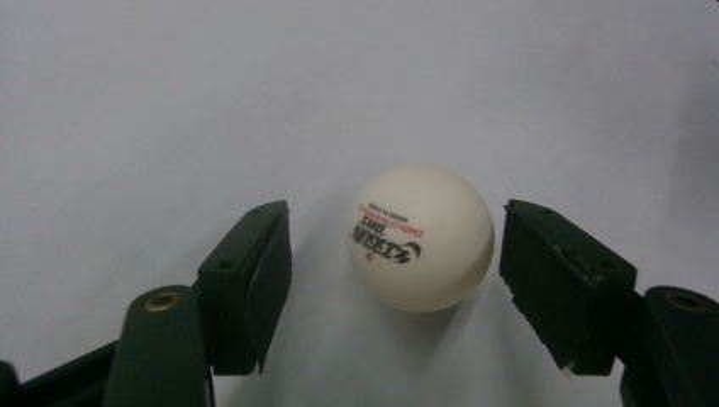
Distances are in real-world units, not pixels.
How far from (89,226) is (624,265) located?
14.1 cm

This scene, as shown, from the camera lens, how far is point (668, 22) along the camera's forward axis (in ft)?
0.748

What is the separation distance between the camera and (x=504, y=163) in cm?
15.0

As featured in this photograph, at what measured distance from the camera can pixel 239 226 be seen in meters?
0.082

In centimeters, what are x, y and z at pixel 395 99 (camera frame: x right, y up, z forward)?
(1.6, 4.6, 16.2)

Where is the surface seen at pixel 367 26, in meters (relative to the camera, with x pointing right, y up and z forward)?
(0.004, 0.092, 0.190)

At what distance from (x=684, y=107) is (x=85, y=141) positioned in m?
0.268

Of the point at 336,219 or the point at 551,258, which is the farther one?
the point at 336,219

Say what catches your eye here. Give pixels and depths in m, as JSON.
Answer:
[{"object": "white ping-pong ball", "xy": [423, 238], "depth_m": 0.084}]

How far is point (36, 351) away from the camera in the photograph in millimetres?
94

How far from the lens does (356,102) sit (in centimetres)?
15.8

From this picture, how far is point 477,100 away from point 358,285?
105mm

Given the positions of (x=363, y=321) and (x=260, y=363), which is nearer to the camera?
(x=260, y=363)

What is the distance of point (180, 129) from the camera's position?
0.455 feet

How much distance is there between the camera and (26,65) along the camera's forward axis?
146mm

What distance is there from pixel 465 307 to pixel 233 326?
0.246ft

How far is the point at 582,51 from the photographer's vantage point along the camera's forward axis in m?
0.200

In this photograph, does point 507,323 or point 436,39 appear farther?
point 436,39
